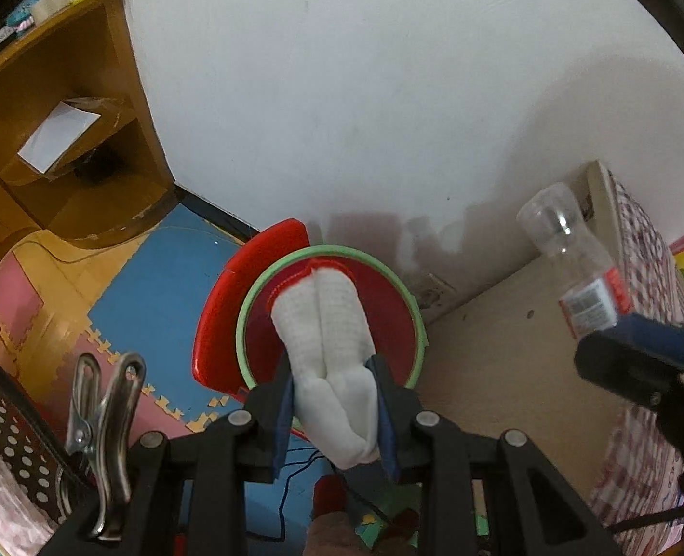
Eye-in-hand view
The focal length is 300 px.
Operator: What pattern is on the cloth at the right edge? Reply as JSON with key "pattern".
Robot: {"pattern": "checked"}
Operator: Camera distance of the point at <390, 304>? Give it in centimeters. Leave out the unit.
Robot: 44.2
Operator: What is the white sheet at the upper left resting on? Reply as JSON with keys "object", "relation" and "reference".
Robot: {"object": "white sheet", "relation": "on", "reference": "wooden shelf"}
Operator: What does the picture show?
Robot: A gripper holds a folded white cloth item with a red edge above a round, green-rimmed container in a room with foam floor mats and a wooden shelf.
